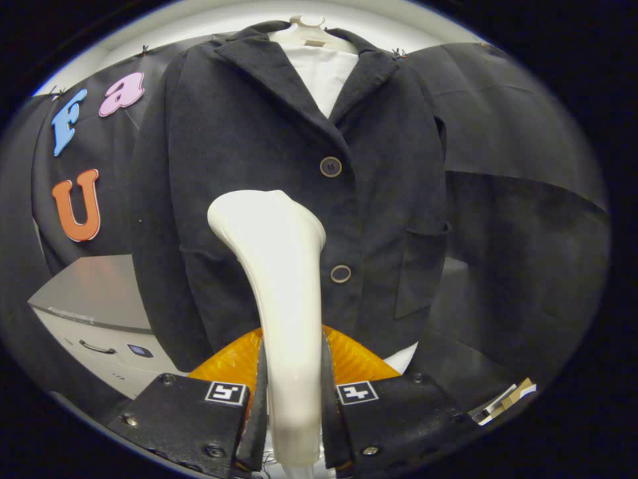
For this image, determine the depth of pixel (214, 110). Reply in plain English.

About 0.160 meters from the camera.

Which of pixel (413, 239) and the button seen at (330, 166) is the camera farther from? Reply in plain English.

It's pixel (413, 239).

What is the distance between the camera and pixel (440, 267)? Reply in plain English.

About 0.281 meters from the camera.

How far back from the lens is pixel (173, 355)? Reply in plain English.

Around 0.191 meters.

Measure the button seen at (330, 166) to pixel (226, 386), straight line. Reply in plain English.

About 0.207 meters, straight-line.

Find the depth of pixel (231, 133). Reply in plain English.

It's 0.171 meters away.

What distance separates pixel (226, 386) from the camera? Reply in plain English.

Estimated at 0.058 meters.

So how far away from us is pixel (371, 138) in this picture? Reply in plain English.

About 0.215 meters from the camera.

